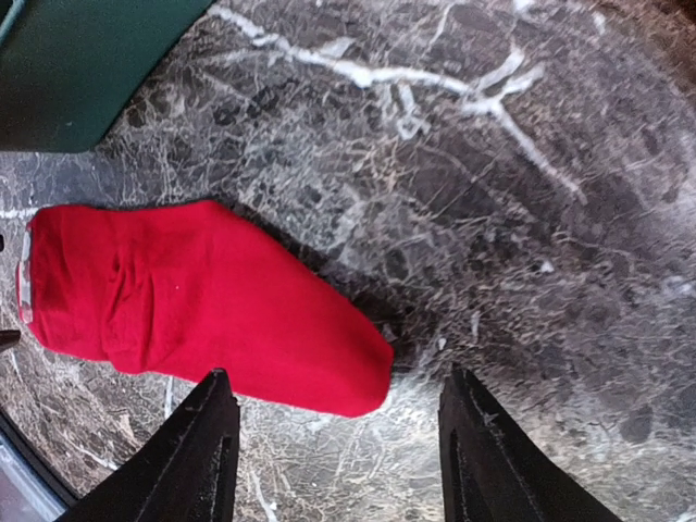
1. With respect to the gripper, is the green tray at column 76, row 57 located on the left or on the right?
left
2. With respect to the gripper, is the bundled bright red fabric sock located on the left or on the right?
left
3. How much more must the gripper move forward for its fingers to be level with the green tray?
83 mm
4. In the direction the fingers point, how far is the bundled bright red fabric sock ahead of the jaws?
59 mm
